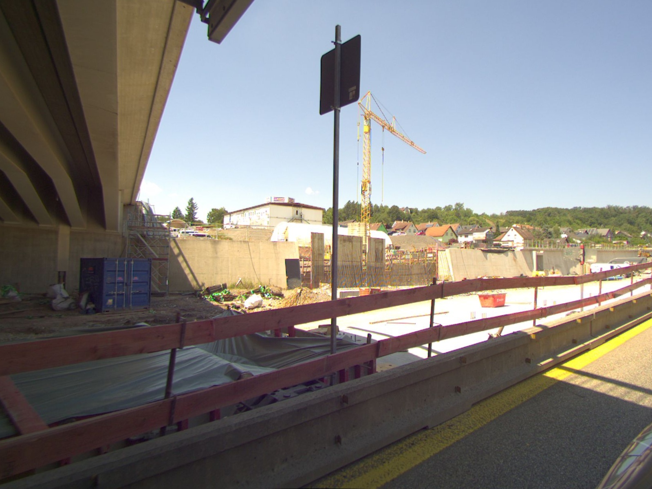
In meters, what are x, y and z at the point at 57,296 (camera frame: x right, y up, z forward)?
(-13.41, -2.50, 20.08)

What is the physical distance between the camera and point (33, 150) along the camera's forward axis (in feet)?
42.1

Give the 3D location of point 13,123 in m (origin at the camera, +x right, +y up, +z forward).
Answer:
(-7.95, 2.97, 10.17)

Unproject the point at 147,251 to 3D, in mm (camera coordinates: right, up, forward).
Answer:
(-12691, -474, 28699)

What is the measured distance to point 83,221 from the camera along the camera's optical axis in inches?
1018

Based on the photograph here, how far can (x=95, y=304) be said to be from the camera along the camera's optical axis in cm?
1993

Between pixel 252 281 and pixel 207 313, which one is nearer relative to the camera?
pixel 207 313

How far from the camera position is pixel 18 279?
23.7 meters

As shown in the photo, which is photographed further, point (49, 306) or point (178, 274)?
point (178, 274)

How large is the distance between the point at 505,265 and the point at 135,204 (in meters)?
47.8

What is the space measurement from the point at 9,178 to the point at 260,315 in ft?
40.0

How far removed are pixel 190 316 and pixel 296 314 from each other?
4990mm

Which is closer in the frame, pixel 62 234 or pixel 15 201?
pixel 15 201

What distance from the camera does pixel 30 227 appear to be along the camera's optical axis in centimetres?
2411

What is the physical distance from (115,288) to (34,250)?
8.50m

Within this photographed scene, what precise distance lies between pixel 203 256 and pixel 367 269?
57.7ft

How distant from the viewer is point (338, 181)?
12.7 ft

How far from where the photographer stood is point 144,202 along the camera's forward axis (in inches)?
1461

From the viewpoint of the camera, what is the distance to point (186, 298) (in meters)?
24.9

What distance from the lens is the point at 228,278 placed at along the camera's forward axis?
3076 centimetres

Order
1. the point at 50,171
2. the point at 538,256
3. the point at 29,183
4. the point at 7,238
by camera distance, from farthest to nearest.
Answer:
1. the point at 538,256
2. the point at 7,238
3. the point at 29,183
4. the point at 50,171

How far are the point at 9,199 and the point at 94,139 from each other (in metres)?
15.9

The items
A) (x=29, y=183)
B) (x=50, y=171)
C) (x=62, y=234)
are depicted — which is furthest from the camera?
(x=62, y=234)
